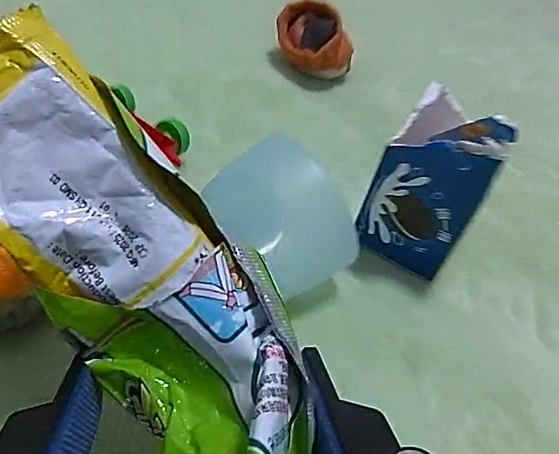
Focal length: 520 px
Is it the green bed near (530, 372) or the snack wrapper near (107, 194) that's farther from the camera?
The green bed
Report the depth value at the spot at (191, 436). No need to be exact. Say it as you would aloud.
Ninety-four millimetres
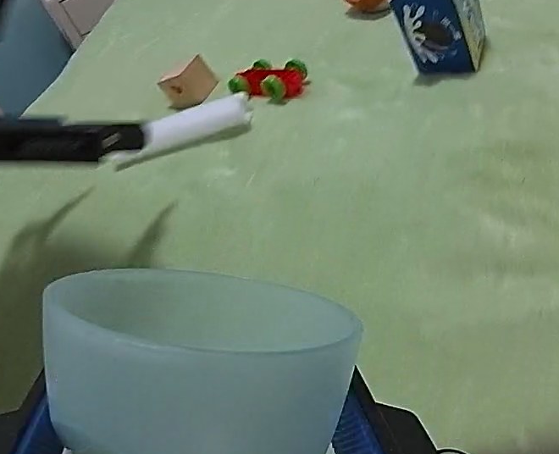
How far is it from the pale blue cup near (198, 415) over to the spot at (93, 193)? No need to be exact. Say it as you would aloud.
Three hundred fifty-six millimetres
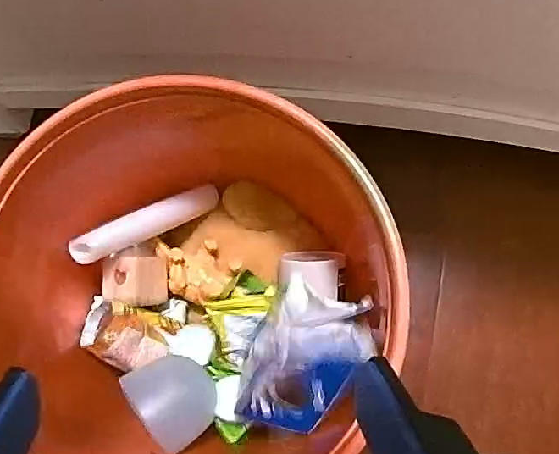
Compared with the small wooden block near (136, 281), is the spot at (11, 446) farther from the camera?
No
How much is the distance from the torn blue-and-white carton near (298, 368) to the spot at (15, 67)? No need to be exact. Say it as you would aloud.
Three hundred sixty-seven millimetres
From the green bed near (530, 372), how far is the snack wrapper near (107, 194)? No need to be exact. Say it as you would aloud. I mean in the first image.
Two hundred four millimetres
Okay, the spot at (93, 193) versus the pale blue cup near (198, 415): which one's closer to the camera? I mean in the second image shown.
The pale blue cup near (198, 415)
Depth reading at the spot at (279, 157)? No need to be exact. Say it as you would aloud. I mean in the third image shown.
Three hundred fifteen millimetres
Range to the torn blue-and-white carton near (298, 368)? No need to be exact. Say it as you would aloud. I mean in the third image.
Two hundred eighty millimetres
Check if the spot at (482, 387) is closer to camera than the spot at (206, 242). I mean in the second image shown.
Yes
